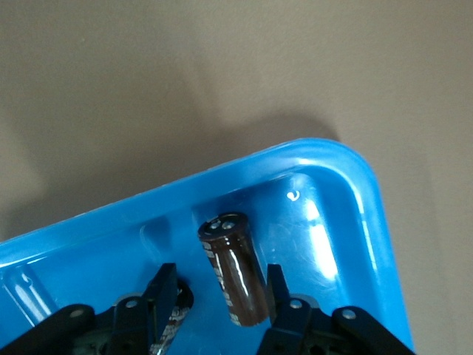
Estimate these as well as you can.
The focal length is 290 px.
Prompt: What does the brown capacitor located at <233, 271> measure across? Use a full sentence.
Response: Edge to edge, the brown capacitor located at <233, 271> spans 2.4 cm.

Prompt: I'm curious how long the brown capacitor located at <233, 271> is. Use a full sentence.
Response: Based on the photo, the length of the brown capacitor located at <233, 271> is estimated at 6.5 cm.

